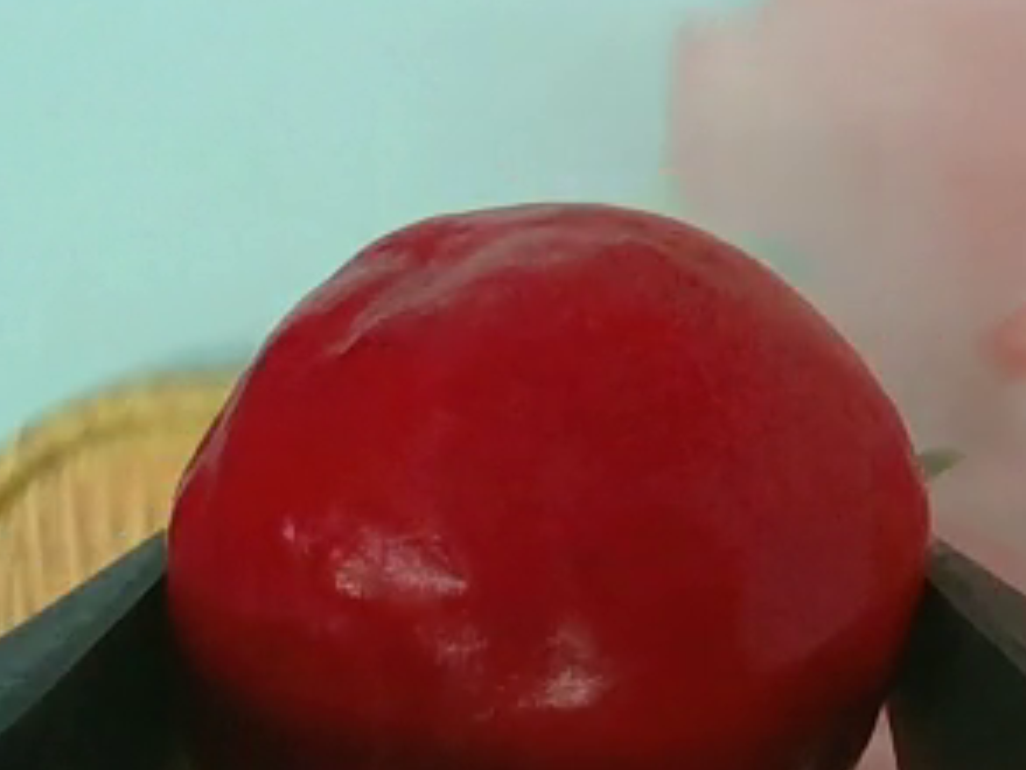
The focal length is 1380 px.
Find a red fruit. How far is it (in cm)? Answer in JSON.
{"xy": [551, 537], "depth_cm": 10.7}
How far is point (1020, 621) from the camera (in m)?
0.114
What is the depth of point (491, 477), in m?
0.108
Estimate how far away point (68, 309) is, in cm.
30.2
